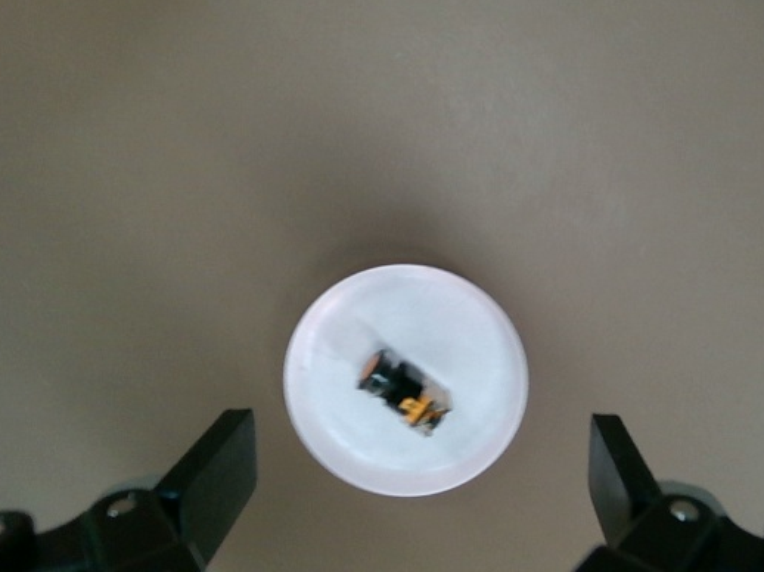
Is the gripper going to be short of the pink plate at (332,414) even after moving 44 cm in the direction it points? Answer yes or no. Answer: no
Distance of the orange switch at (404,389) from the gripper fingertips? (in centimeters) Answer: 27 cm
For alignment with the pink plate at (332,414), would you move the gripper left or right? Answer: left
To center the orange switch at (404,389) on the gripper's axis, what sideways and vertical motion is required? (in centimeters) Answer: 3 cm to the left; 9 cm down
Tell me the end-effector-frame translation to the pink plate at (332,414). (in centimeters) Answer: 9 cm to the left; 13 cm down; 28 cm forward
